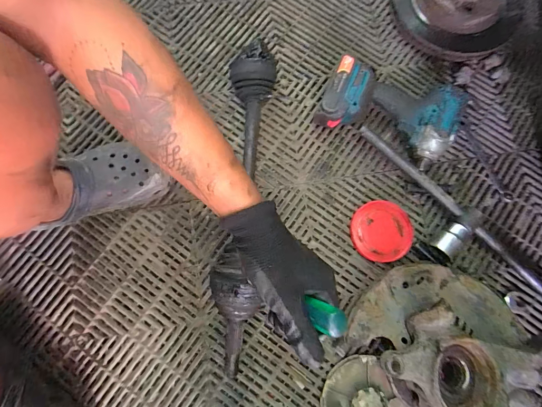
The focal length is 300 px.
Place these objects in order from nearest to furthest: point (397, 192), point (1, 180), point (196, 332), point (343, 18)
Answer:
point (1, 180) < point (196, 332) < point (397, 192) < point (343, 18)

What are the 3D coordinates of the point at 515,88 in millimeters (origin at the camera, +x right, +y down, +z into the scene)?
(458, -214, 560)

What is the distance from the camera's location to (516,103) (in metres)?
0.556

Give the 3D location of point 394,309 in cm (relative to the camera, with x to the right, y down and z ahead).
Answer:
(16.7, 14.4, 40.8)

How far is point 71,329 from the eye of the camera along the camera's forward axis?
0.477 meters

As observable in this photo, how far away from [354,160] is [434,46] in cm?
26.9

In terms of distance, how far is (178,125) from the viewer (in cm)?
23.8

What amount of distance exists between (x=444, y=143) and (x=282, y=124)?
0.273 metres

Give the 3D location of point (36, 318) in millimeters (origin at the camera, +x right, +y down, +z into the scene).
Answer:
(-372, 182, 475)

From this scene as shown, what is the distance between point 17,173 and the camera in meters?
0.177

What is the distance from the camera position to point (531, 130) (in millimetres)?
547

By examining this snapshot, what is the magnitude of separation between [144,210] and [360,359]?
43.2 centimetres

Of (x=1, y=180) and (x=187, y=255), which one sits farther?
(x=187, y=255)

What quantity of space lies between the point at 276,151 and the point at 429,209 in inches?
11.29

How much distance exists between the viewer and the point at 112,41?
206mm

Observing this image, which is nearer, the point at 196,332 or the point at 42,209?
the point at 42,209

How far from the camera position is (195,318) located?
487 mm

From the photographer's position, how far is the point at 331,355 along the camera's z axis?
472 millimetres

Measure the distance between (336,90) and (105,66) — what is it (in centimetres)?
35.5

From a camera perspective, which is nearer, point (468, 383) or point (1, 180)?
point (1, 180)

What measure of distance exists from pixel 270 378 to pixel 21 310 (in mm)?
406

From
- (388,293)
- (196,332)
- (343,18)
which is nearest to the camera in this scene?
(388,293)

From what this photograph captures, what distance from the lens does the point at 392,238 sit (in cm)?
50.9
